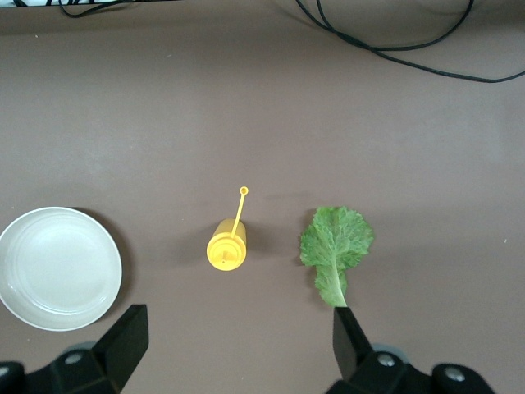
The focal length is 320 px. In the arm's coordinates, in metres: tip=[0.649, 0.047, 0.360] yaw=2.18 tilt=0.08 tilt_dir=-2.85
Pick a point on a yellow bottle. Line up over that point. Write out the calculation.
Yellow bottle: at (227, 247)
Going straight down, the gripper lands at: (250, 226)
Error right in the image ≈ -0.026 m
Error up in the image ≈ -0.005 m
Image right, in the arm's axes = (cos(yaw), sin(yaw)) = (cos(2.18), sin(2.18)) = (-0.572, 0.820)
Image up, in the arm's axes = (-sin(yaw), cos(yaw)) = (-0.820, -0.572)
Move = error right * image right + error up * image up = -0.026 * (-0.572, 0.820) + (-0.005) * (-0.820, -0.572) = (0.019, -0.018) m
New position = tip + move = (0.649, 0.047) + (0.019, -0.018) = (0.668, 0.029) m
Length of the move = sqrt(0.019^2 + (-0.018)^2) = 0.026 m
Lined up to begin with (within 0.02 m)? 0.026 >= 0.02, so no
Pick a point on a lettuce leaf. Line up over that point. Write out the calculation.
Lettuce leaf: at (335, 247)
Going straight down, the gripper lands at: (250, 226)
Error right in the image ≈ 0.137 m
Error up in the image ≈ -0.033 m
Image right, in the arm's axes = (cos(yaw), sin(yaw)) = (cos(2.18), sin(2.18)) = (-0.572, 0.820)
Image up, in the arm's axes = (-sin(yaw), cos(yaw)) = (-0.820, -0.572)
Move = error right * image right + error up * image up = 0.137 * (-0.572, 0.820) + (-0.033) * (-0.820, -0.572) = (-0.051, 0.131) m
New position = tip + move = (0.649, 0.047) + (-0.051, 0.131) = (0.598, 0.178) m
Length of the move = sqrt((-0.051)^2 + 0.131^2) = 0.141 m
Lined up to begin with (within 0.02 m)? 0.141 >= 0.02, so no
